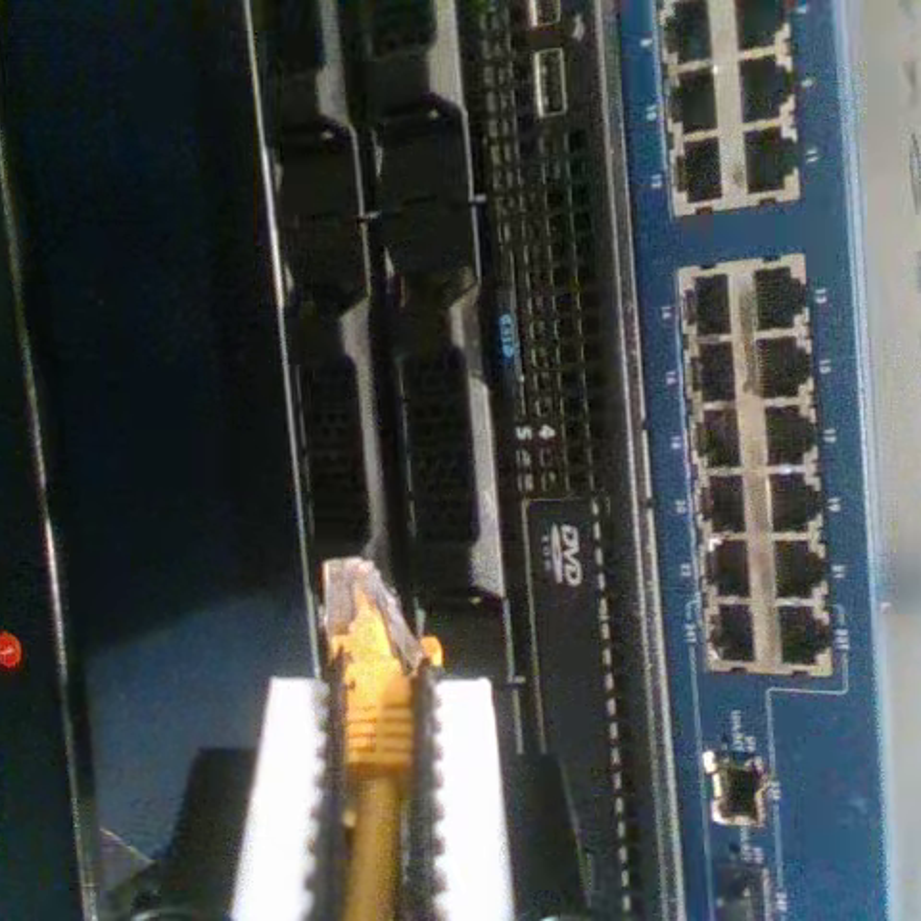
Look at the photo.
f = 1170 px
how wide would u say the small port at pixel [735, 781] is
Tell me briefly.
About 0.5 inches across.
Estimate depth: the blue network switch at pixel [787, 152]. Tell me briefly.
It's 9.2 inches away.
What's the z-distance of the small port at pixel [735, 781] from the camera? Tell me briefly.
Roughly 10.0 inches from the viewpoint.
